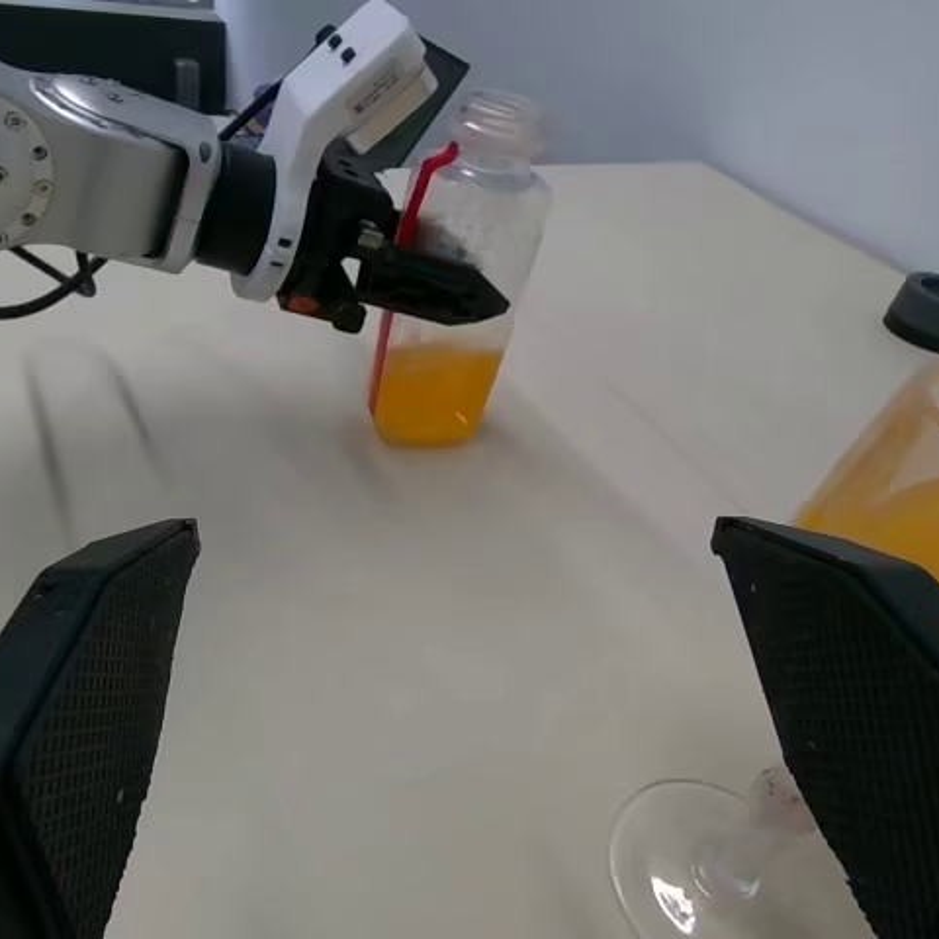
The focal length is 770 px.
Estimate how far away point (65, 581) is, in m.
0.074
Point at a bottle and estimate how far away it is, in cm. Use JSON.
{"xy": [488, 204], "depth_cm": 31.4}
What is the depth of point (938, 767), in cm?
6.3
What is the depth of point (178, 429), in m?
0.391
